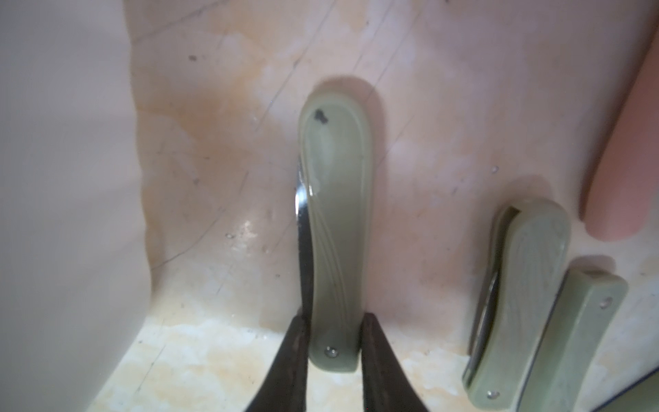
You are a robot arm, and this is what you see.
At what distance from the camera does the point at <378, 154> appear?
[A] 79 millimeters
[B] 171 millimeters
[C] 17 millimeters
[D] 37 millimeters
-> A
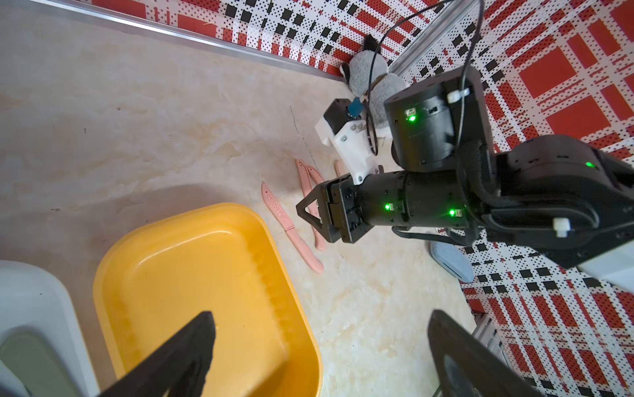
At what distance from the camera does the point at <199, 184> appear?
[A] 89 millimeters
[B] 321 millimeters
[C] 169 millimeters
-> B
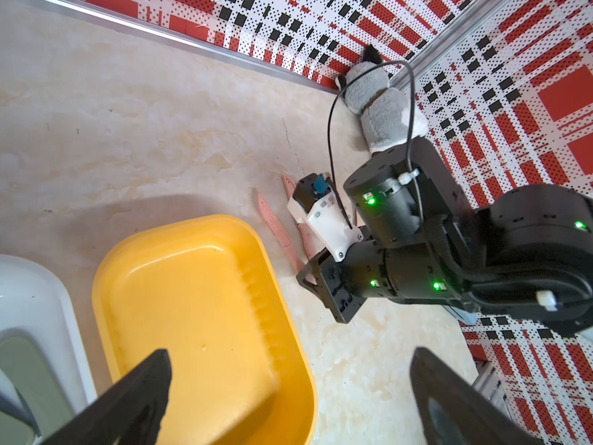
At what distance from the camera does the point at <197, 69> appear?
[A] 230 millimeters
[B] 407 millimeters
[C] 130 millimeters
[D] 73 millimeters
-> B
